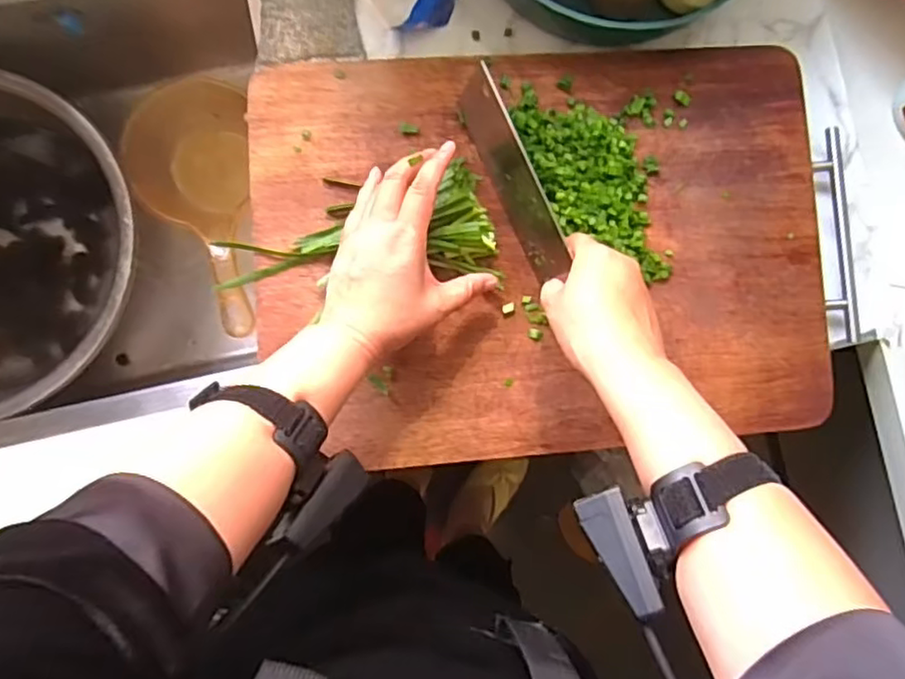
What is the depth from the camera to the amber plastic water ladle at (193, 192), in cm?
72.1
